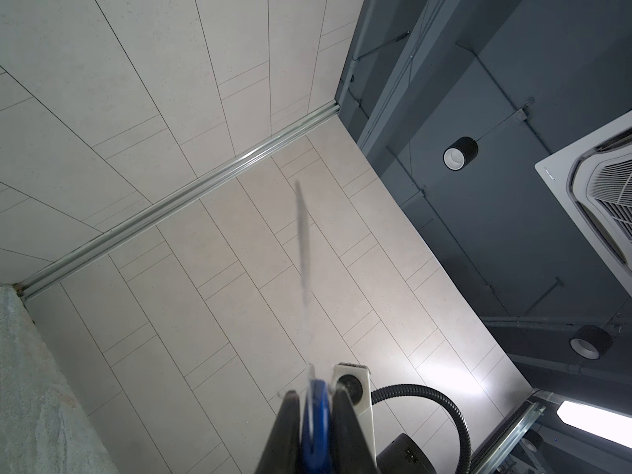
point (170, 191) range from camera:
0.707 meters
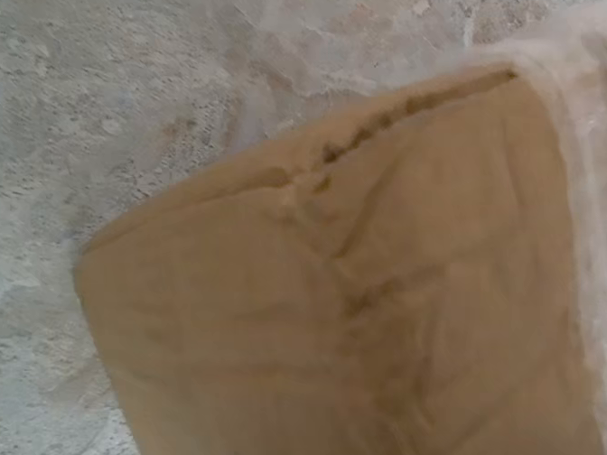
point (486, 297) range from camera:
0.075 meters
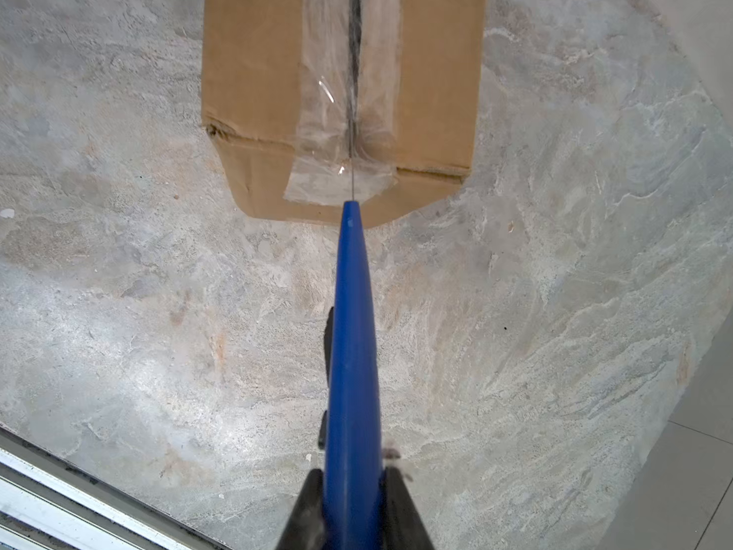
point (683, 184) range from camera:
0.454 meters
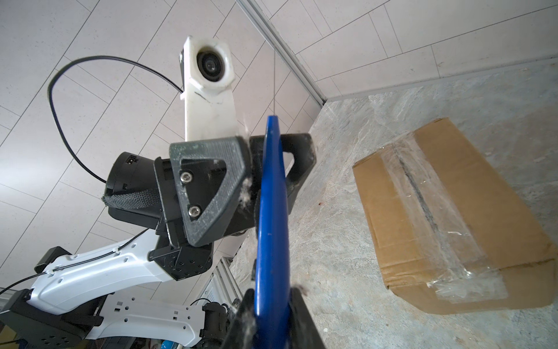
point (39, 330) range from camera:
0.269 meters
